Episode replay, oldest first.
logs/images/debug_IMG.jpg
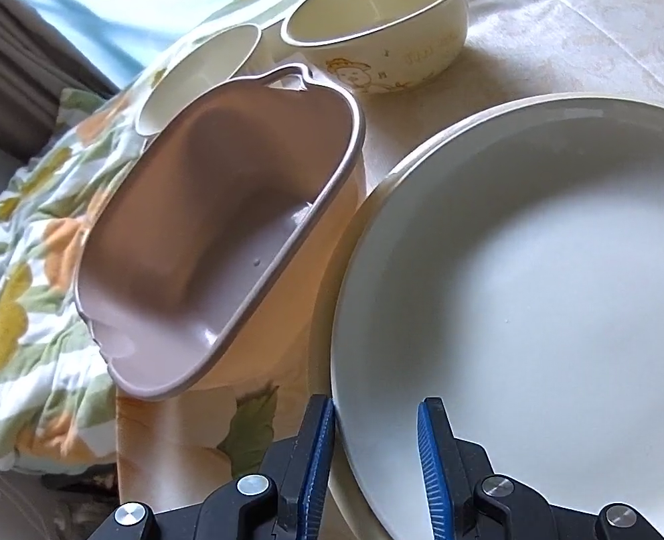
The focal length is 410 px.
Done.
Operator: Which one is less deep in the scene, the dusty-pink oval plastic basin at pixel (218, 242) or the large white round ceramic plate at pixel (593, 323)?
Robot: That would be the large white round ceramic plate.
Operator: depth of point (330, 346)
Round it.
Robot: It's 13 cm away.
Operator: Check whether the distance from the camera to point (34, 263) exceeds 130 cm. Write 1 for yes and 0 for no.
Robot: 0
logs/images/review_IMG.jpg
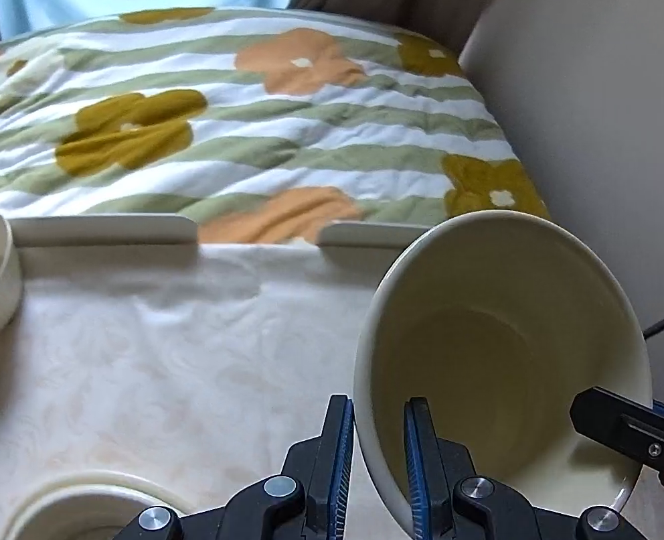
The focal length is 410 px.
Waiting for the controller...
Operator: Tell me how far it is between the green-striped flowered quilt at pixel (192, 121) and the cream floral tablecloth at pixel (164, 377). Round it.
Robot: Looks like 55 cm.
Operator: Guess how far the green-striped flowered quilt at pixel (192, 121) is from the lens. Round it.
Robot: Approximately 68 cm.
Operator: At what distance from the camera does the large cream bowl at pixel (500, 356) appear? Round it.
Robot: The camera is 15 cm from the large cream bowl at pixel (500, 356).
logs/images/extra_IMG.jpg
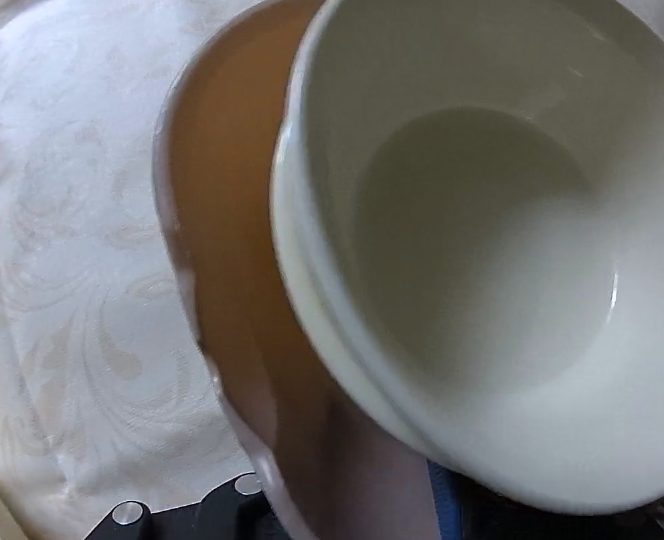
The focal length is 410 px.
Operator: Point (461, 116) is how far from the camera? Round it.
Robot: About 11 cm.
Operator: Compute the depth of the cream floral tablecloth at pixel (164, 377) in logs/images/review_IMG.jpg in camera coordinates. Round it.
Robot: 27 cm, roughly.
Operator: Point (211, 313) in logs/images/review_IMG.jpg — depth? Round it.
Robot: The camera is 30 cm from point (211, 313) in logs/images/review_IMG.jpg.
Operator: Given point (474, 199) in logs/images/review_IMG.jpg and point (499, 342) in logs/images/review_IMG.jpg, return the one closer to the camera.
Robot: It's point (499, 342) in logs/images/review_IMG.jpg.
